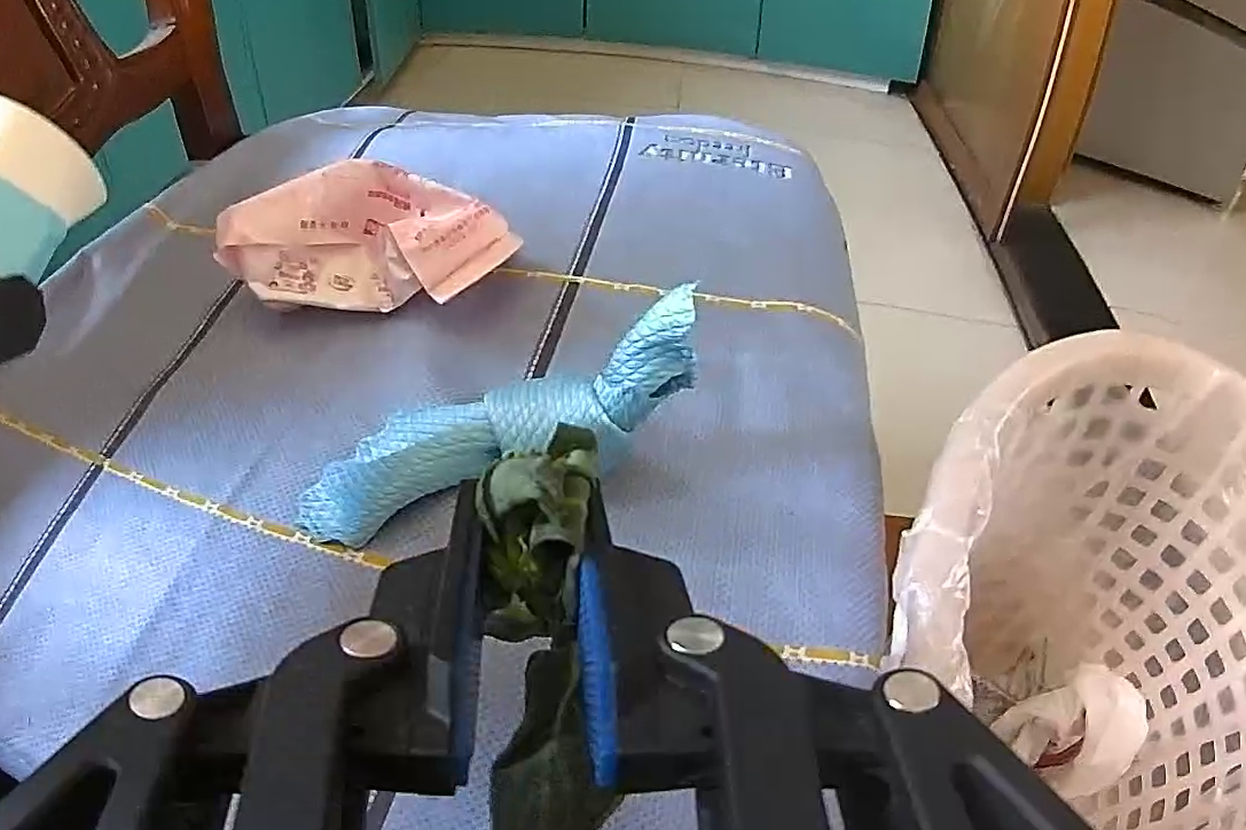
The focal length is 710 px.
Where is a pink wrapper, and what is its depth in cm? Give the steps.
Location: (355, 235)
Endpoints: (363, 309), (373, 161)
Size in the image = √((373 − 363)² + (309 − 161)²) = 148 px
True size ≈ 6.6 cm
Distance = focal length × true size / size in the image = 710 × 6.6 / 148 = 31.7 cm
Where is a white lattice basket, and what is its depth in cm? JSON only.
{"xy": [1126, 509], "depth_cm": 23.1}
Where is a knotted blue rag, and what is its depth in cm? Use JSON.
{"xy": [425, 452], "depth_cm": 22.2}
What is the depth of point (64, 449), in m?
0.255
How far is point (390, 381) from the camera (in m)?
0.280
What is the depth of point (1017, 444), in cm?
18.9
